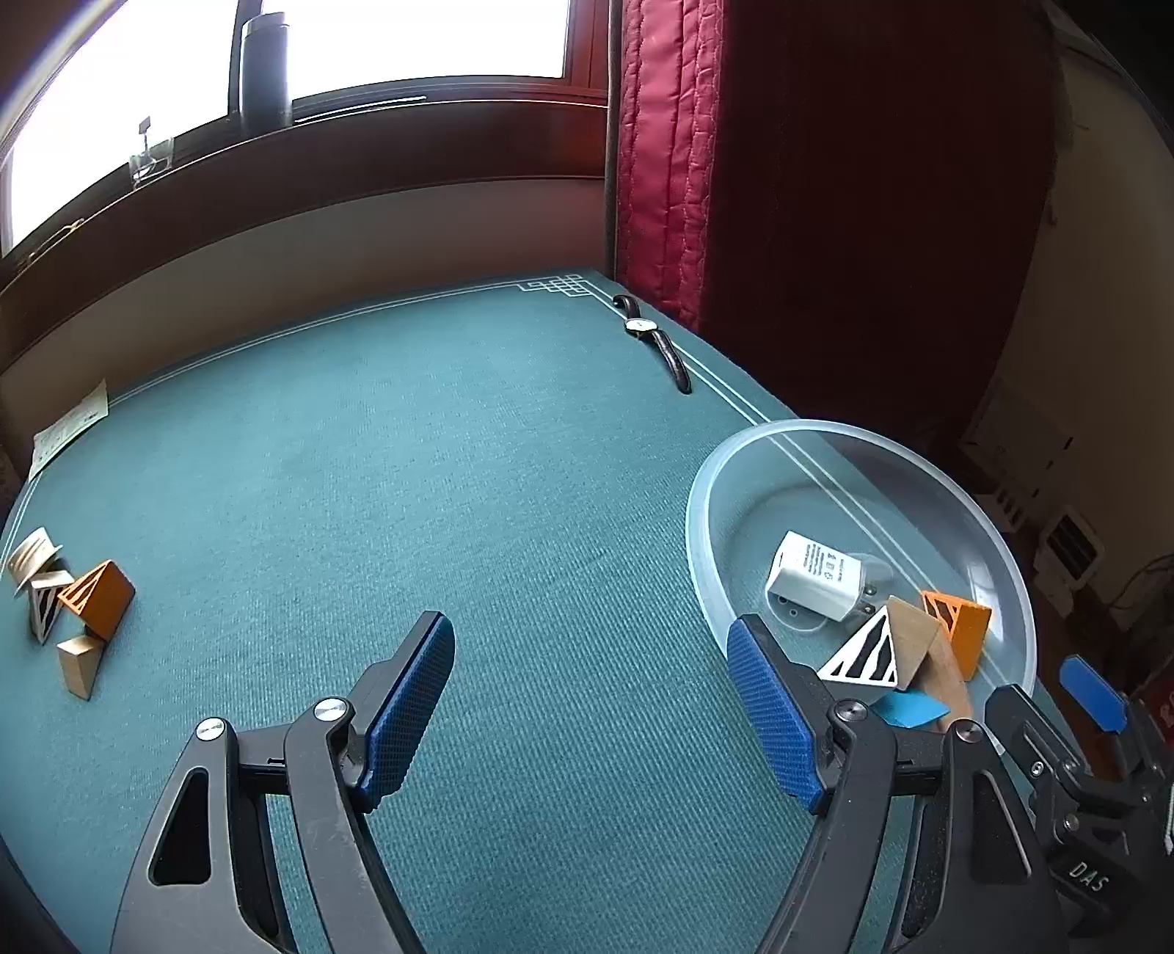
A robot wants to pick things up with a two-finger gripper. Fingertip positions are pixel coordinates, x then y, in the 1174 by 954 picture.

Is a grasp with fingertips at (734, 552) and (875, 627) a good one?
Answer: No

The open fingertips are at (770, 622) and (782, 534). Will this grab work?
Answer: Yes

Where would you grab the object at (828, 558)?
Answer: [[771, 533], [804, 638]]

